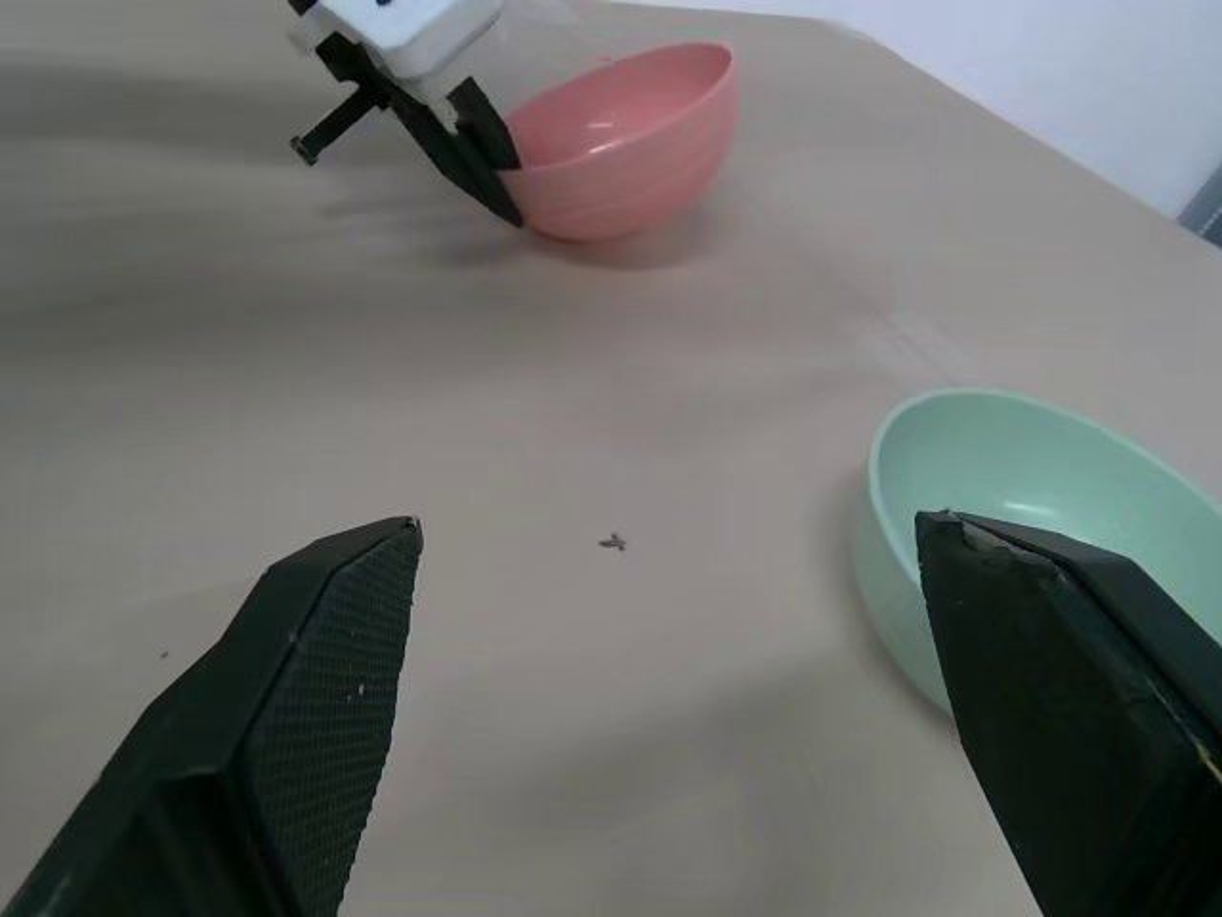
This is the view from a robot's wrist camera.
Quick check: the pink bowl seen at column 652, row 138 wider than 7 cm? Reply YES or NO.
YES.

